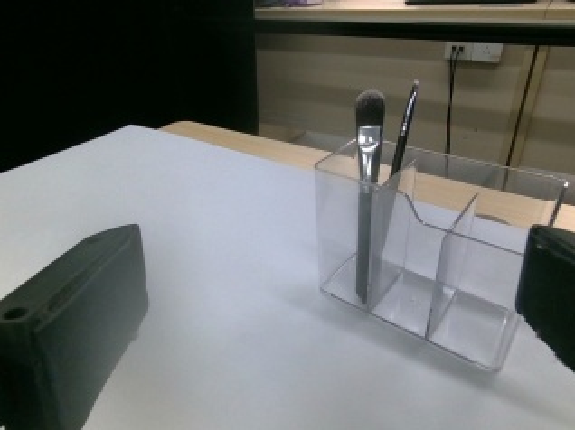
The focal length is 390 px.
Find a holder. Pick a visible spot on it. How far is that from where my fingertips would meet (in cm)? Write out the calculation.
Where the fingertips would meet: pixel (326, 235), depth ≈ 11.2 cm
Holder: pixel (427, 270), depth ≈ 21.8 cm
Ahead = object depth - fingertip depth = 21.8 - 11.2 = 10.6 cm
Right of the fingertips ≈ 6.4 cm
Down from the fingertips ≈ 2.6 cm
Distance = √(ahead² + right² + down²) = √(10.6² + 6.4² + 2.6²) = 12.7 cm
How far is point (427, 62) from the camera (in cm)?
133.9
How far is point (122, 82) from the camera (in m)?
1.213
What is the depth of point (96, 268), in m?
0.071
